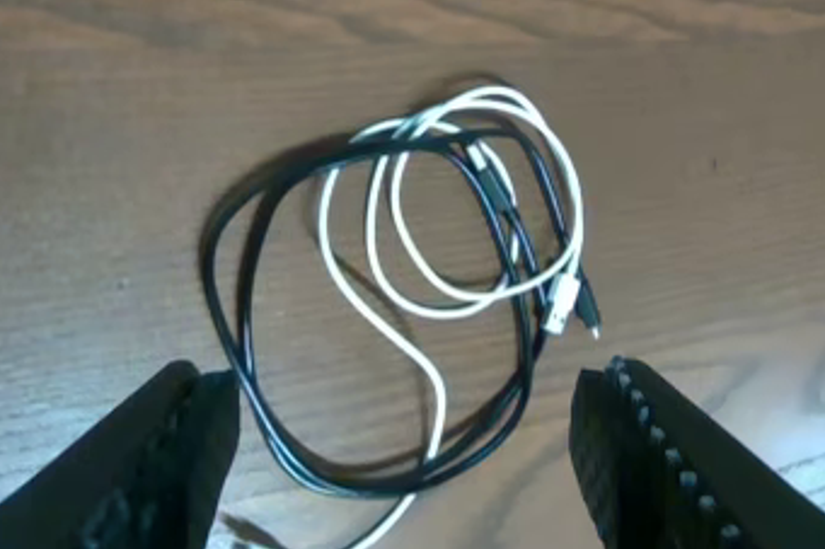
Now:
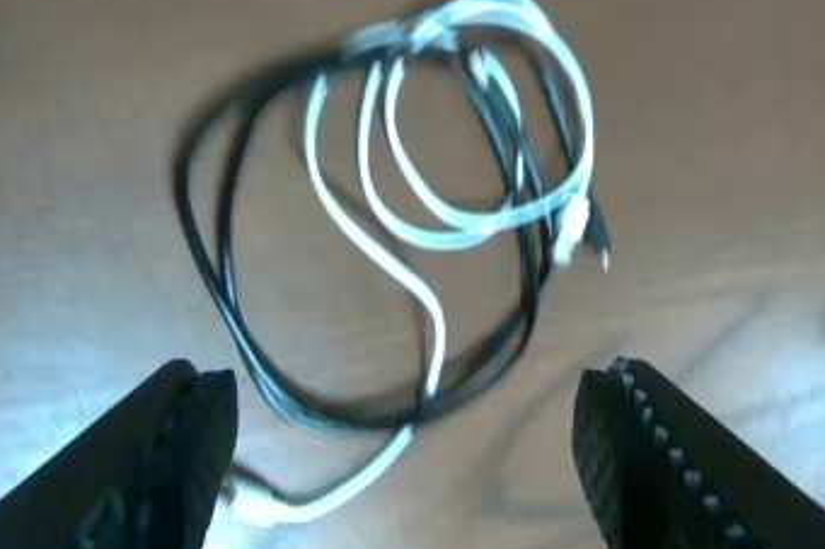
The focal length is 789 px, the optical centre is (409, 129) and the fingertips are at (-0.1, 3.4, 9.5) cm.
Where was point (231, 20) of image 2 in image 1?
[253, 114]
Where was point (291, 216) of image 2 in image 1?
[305, 293]
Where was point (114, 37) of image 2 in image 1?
[151, 131]
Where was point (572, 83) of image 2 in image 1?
[563, 169]
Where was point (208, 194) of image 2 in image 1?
[231, 273]
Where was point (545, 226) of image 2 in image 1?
[539, 301]
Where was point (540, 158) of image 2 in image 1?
[534, 237]
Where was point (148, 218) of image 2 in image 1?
[176, 295]
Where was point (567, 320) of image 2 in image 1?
[560, 388]
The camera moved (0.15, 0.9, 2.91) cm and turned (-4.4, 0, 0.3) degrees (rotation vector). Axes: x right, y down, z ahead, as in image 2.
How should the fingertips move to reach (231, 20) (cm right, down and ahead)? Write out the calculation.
Same point in image 1: (253, 114)
Lens distortion: small
With the camera's turn undone = (253, 114) rotated by (4.4, 0, -0.3) degrees = (252, 54)
Parallax in y = 54 - 20 = 34 px
Pixels from centre = 54 - 129 = -75 px
Depth = (focal length * move down - pixels from centre * move ahead) / parallax = (789 * 0.9 - (-75) * 2.91) / 34 = (710.1 - (-218.25)) / 34 = 928.35 / 34 = 27.3 cm
Right of the camera = (x - centre x) * depth / focal length = (231 - 409) * 27.3 / 789 = -6.2 cm
Down from the camera = (y - centre y) * depth / focal length = (20 - 129) * 27.3 / 789 = -3.8 cm
Offset = (right, down, depth) - fingertips = (-6.2, -3.8, 27.3) - (-0.1, 3.4, 9.5) = (-6.1, -7.2, 17.8) cm
Between the fingers? no
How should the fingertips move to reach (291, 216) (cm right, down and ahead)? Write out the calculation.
Same point in image 1: (305, 293)
Lens distortion: small, but the point shifts too little to triangulate reliably
Estimated depth ~ 28.3 cm
Right of the camera = (x - centre x) * depth / focal length = (291 - 409) * 28.3 / 789 = -4.2 cm
Down from the camera = (y - centre y) * depth / focal length = (216 - 129) * 28.3 / 789 = 3.1 cm
Offset = (right, down, depth) - fingertips = (-4.2, 3.1, 28.3) - (-0.1, 3.4, 9.5) = (-4.1, -0.3, 18.8) cm
Between the fingers? no
